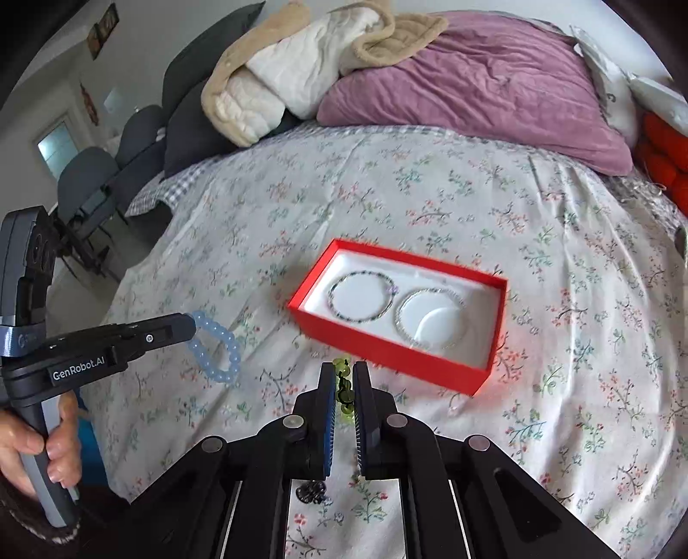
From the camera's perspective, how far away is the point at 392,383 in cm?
22.7

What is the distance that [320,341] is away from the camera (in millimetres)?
266

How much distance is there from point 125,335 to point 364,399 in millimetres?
133

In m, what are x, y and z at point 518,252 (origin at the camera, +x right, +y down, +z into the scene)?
(0.210, -0.061, 0.267)

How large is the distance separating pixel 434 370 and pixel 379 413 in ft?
0.43

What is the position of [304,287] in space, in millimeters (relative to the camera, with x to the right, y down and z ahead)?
(-38, -15, 247)

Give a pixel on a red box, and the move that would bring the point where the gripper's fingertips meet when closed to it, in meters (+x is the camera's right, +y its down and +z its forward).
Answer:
(400, 357), offset (0.043, 0.007, 0.075)

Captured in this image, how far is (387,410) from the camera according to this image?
3.20 inches

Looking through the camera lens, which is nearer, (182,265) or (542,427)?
(542,427)

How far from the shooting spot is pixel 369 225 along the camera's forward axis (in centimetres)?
34.4

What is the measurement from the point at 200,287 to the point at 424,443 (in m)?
0.38

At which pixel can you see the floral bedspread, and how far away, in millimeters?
(538, 258), 256 millimeters

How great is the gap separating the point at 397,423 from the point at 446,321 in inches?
6.48

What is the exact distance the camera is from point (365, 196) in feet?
1.22

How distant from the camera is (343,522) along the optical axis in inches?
6.26

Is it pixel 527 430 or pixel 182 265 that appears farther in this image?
pixel 182 265

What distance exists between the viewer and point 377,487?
0.572 feet

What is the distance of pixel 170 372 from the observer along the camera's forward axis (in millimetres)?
272

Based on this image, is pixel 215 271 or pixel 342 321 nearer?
pixel 342 321
